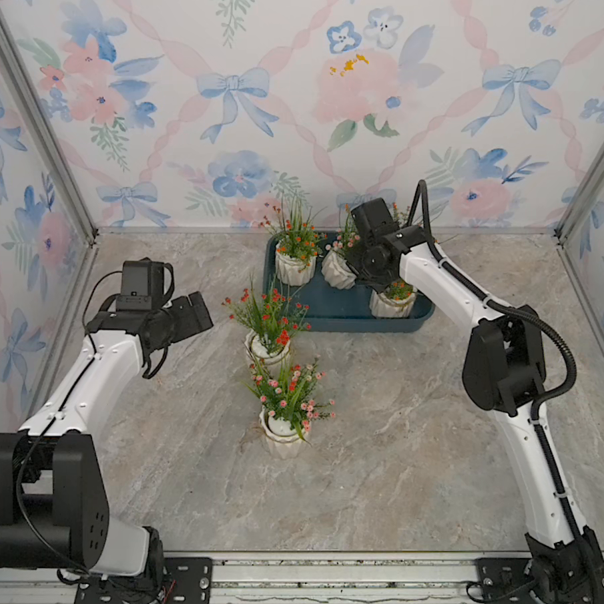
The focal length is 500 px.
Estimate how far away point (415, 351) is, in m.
1.022
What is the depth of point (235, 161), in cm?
111.5
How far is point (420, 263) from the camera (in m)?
0.744
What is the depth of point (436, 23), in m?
0.897
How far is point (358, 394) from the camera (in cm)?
96.9
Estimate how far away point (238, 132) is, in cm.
106.2
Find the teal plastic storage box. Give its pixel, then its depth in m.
(320, 271), 1.096 m
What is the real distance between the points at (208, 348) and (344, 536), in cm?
43.5
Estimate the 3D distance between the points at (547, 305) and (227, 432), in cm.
73.9
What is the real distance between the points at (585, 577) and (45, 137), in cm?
118.9
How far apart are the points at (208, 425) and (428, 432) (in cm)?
40.6
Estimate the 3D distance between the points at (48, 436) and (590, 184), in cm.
117.5
